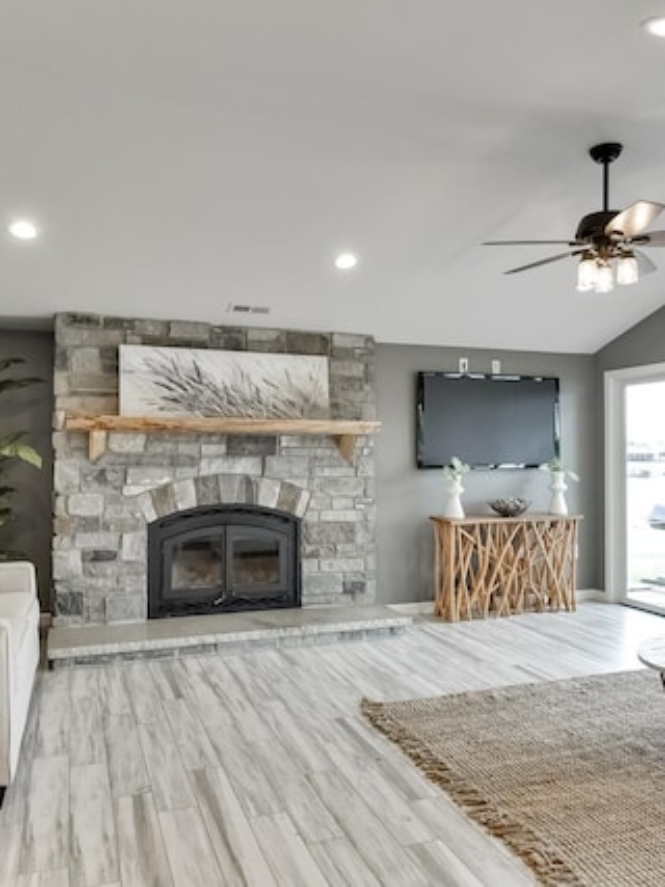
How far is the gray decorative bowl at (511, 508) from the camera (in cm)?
587.9
